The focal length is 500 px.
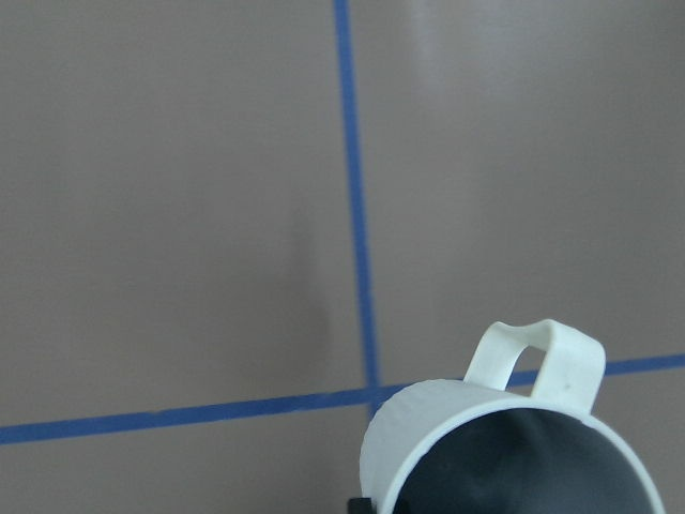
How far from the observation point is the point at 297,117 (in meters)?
0.32

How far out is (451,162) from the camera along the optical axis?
13.48 inches

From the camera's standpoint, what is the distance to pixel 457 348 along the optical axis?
13.16 inches

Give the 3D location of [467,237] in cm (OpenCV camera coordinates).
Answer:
(8.5, -1.6, 34.2)

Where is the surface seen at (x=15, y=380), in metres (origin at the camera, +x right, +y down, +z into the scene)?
(-0.181, 0.067, 0.274)

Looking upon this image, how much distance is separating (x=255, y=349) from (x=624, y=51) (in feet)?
1.17

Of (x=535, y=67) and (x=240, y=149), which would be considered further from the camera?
(x=535, y=67)

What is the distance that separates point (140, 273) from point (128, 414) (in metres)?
0.08

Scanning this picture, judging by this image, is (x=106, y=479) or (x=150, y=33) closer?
(x=106, y=479)

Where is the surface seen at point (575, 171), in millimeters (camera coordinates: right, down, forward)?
(170, -65, 365)

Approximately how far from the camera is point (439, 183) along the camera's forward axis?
0.34 meters

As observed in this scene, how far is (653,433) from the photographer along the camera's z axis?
364 mm

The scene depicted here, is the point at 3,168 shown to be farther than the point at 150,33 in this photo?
No

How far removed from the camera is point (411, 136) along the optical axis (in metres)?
0.34

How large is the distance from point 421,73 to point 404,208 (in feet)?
0.31

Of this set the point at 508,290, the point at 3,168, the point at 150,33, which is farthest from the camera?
the point at 508,290

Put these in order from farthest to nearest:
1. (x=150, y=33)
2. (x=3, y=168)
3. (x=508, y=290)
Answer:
(x=508, y=290) → (x=150, y=33) → (x=3, y=168)

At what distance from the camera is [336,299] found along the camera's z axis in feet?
1.04

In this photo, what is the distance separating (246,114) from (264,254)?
8.9cm

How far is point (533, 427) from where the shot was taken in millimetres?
201

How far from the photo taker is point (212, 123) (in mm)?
308

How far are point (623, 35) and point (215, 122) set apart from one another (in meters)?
0.32

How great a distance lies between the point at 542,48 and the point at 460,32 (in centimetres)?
6.5
